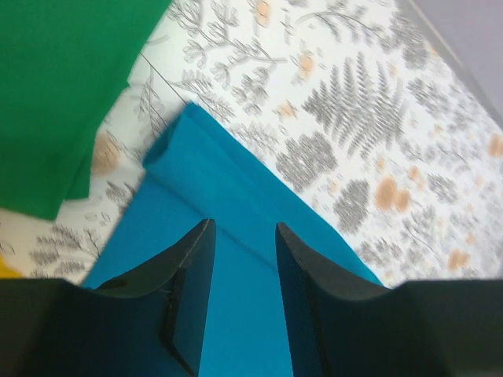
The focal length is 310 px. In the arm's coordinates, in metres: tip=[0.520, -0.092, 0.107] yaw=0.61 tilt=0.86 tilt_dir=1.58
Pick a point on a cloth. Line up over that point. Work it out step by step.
Cloth: at (201, 176)
Where the gripper would land: (179, 196)
Error right in the picture ~ 0.015 m
Error up in the picture ~ 0.014 m
Picture right, in the arm's axes = (cos(yaw), sin(yaw)) = (cos(0.61), sin(0.61)) = (0.820, 0.573)
Picture up, in the arm's axes = (-sin(yaw), cos(yaw)) = (-0.573, 0.820)
Move = error right * picture right + error up * picture up = 0.015 * (0.820, 0.573) + 0.014 * (-0.573, 0.820) = (0.004, 0.020) m
New position = tip + move = (0.520, -0.092) + (0.004, 0.020) = (0.524, -0.072) m
Distance to move = sqrt(0.004**2 + 0.020**2) = 0.02040 m
Lined up already (within 0.02 m)? 0.02040 >= 0.02, so no
